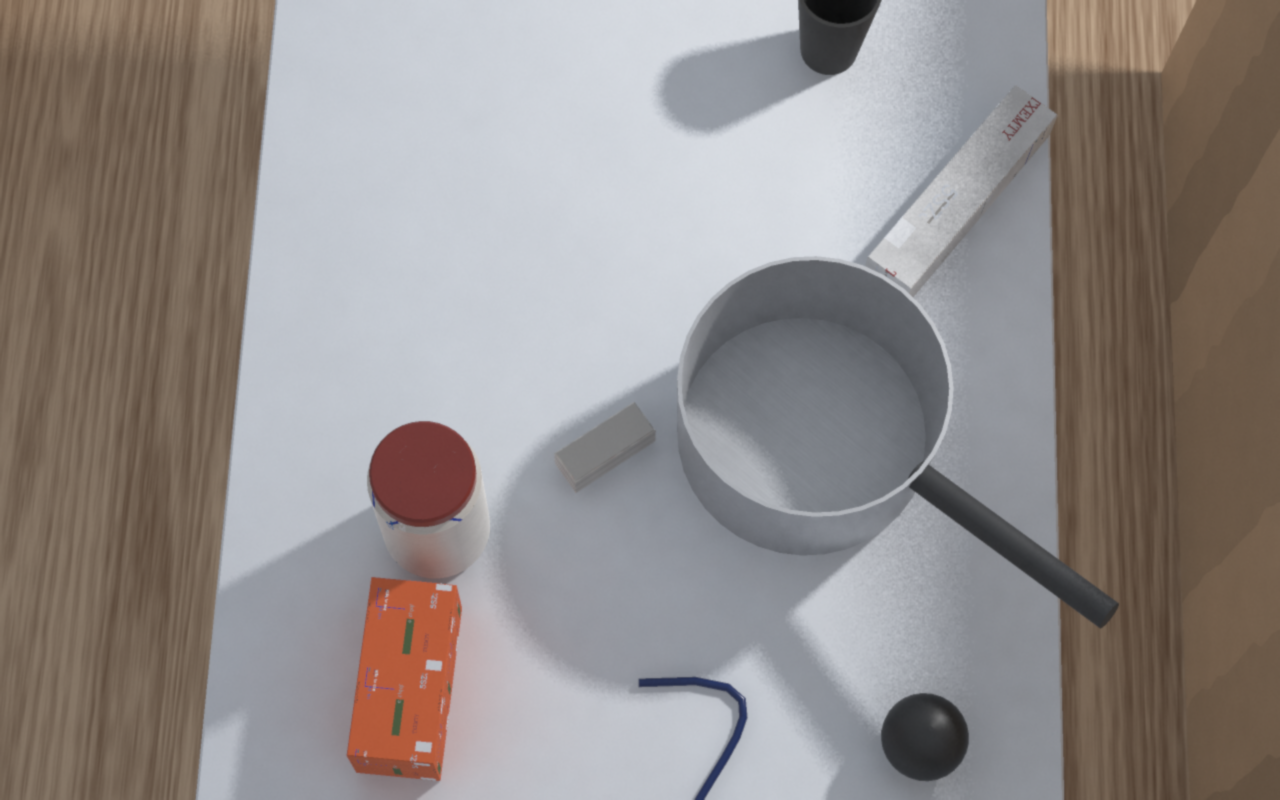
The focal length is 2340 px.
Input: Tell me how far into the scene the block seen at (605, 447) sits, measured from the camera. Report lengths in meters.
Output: 1.76 m
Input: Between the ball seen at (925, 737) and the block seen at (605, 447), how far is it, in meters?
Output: 0.32 m
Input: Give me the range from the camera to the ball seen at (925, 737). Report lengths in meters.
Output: 1.66 m
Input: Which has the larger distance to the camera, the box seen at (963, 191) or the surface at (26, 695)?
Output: the surface at (26, 695)
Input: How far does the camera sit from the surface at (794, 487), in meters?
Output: 1.78 m
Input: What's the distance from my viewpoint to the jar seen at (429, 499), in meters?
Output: 1.63 m
